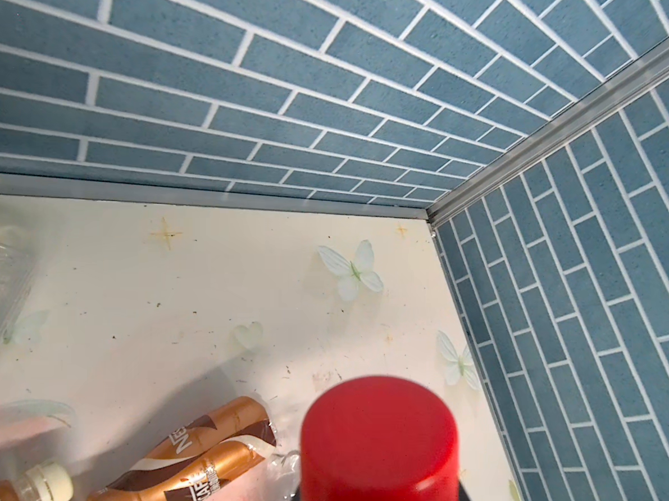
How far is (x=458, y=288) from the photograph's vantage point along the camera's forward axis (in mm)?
751

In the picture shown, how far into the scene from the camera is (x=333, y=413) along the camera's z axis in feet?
0.242

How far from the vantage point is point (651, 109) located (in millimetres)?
483

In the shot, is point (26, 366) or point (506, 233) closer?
point (26, 366)

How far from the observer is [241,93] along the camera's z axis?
0.370m

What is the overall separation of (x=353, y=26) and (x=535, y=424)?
0.642 m

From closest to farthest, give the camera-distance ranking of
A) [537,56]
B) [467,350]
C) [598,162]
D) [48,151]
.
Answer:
[48,151] < [537,56] < [598,162] < [467,350]

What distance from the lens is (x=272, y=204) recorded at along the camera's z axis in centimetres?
54.1

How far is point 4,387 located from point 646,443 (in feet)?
2.419

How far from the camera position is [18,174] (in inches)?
15.93

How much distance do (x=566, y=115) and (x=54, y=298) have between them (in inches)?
26.49

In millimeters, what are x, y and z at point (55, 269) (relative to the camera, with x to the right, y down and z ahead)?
(-246, 16, 368)

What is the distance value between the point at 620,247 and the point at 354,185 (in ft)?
1.344

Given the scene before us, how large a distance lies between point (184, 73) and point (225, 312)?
0.226m

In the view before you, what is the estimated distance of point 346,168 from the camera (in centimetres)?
54.3

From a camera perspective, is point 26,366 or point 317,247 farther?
point 317,247

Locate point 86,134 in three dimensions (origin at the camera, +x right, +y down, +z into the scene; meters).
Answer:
(-0.223, -0.099, 0.377)

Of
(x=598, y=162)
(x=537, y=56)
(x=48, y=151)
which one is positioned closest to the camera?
(x=48, y=151)

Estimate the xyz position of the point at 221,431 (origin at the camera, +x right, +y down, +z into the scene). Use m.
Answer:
(-0.094, 0.145, 0.331)

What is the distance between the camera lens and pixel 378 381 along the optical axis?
3.15 inches

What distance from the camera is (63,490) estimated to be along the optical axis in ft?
0.942

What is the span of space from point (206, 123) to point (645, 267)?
0.591 m

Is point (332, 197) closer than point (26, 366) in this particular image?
No
